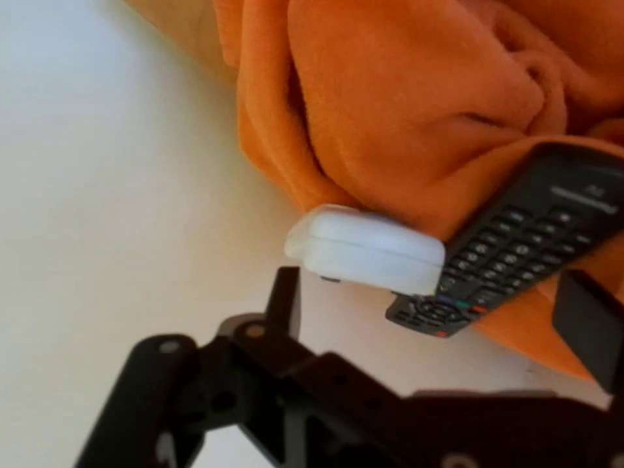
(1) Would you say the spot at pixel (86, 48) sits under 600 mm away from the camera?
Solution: Yep.
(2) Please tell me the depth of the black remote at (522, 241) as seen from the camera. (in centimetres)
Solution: 22.0 cm.
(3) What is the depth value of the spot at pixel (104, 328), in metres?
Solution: 0.329 m.
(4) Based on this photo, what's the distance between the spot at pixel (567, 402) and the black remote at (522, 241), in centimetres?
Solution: 14.0 cm.
